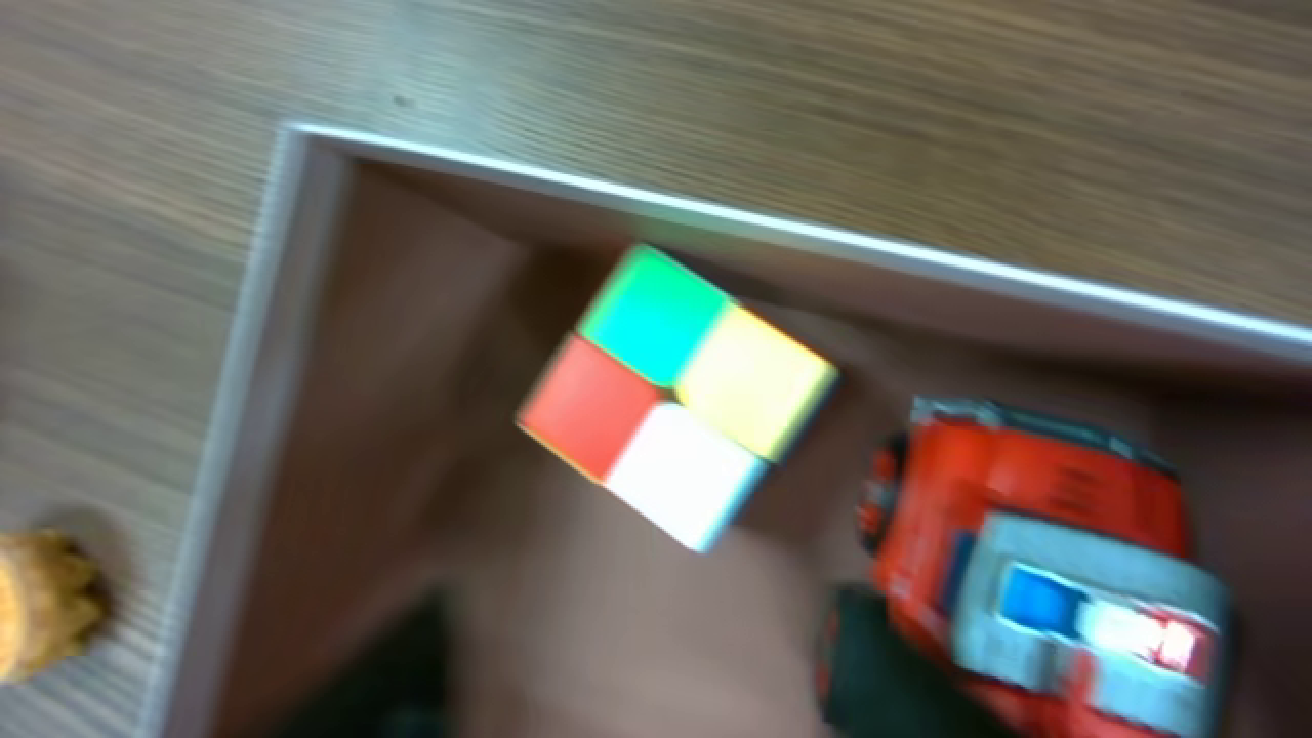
**Question:** Which sits closer to the frame's left border: the multicoloured two-by-two puzzle cube @ <681, 390> or the red toy truck @ <1021, 521>?
**Answer:** the multicoloured two-by-two puzzle cube

**Question:** If I tell a helper to swap the multicoloured two-by-two puzzle cube @ <681, 390> with the red toy truck @ <1021, 521>, in which direction would they carry the multicoloured two-by-two puzzle cube @ <681, 390> across the image, right or left?
**Answer:** right

